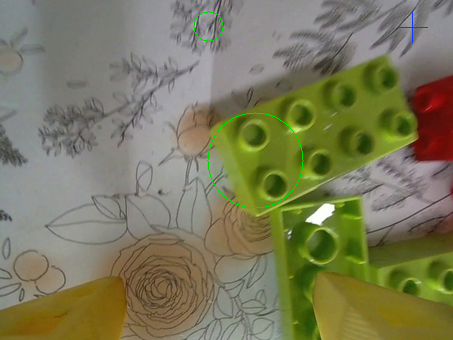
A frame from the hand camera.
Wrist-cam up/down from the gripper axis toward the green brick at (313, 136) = up
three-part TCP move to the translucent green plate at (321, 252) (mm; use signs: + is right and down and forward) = +37, -3, +14
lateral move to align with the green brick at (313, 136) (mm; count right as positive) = +29
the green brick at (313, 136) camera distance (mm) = 92
